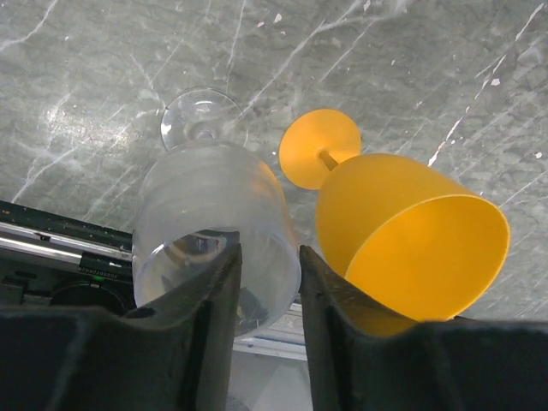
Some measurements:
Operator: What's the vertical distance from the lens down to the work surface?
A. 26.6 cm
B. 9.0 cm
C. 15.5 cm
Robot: A. 26.6 cm
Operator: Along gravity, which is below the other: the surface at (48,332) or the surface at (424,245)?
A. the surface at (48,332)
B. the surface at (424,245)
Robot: B. the surface at (424,245)
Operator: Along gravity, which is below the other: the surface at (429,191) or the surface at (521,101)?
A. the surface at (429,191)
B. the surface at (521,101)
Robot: B. the surface at (521,101)
